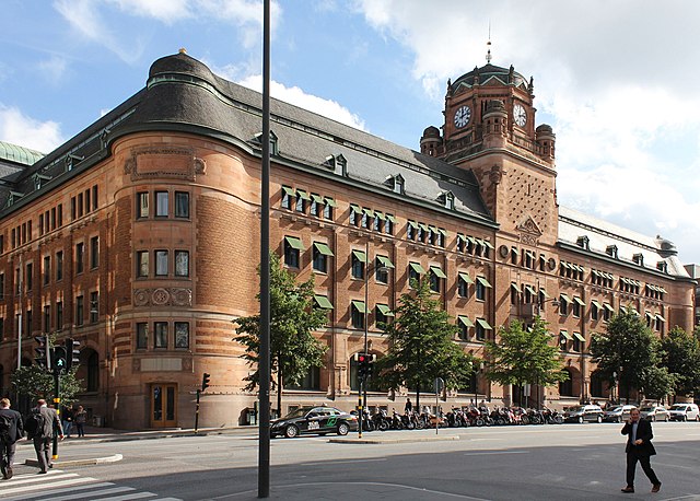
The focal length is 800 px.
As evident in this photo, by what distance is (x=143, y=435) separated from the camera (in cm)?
3919

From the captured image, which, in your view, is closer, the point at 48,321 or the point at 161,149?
the point at 161,149

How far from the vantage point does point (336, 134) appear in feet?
200

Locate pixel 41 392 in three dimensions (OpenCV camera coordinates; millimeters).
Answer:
(-17108, 7843, 44156)

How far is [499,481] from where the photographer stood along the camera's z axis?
57.4 feet

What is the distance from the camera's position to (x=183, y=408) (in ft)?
145

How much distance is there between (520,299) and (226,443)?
46794 mm

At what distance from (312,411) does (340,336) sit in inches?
751

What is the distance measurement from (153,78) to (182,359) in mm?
17441

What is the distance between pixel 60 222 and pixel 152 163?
13.8 meters

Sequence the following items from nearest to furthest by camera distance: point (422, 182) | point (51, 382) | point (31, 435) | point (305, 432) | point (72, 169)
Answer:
1. point (31, 435)
2. point (305, 432)
3. point (51, 382)
4. point (72, 169)
5. point (422, 182)

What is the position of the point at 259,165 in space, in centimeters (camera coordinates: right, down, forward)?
(-578, -543, 5109)

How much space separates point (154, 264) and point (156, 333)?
395 cm

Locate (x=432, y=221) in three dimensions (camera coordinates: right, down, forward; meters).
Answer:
(6.66, -2.34, 64.31)

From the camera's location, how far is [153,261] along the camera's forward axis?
150ft

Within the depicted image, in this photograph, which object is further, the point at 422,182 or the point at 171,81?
the point at 422,182

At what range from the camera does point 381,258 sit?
58.8 meters

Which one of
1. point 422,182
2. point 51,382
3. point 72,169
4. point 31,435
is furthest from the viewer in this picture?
point 422,182

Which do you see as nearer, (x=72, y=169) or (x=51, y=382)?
(x=51, y=382)

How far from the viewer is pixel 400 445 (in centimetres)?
2888

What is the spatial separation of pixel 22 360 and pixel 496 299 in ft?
127

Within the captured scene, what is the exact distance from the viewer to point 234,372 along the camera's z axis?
47031 mm

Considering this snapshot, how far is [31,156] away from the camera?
242 ft
